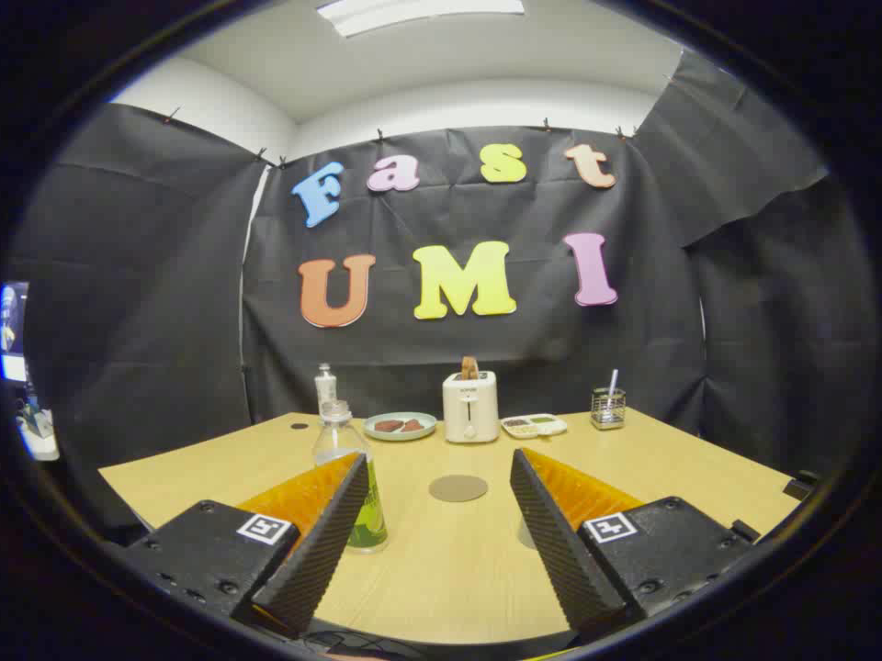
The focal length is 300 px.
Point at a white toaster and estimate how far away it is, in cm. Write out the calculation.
Location: (470, 406)
Edge pixels: (444, 409), (497, 405)
Apparent size = sqrt((497 - 444)**2 + (409 - 405)**2) = 53 px
Physical size ~ 12.0 cm
Distance = focal length * physical size / apparent size = 300 * 12.0 / 53 = 67.9 cm
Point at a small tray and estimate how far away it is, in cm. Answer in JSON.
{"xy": [534, 425], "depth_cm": 68.2}
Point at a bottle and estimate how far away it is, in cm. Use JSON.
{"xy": [371, 524], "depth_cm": 23.3}
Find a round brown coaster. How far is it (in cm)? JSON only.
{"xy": [458, 487], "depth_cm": 41.2}
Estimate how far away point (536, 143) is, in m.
1.004
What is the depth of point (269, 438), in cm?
62.4
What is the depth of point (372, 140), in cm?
110.1
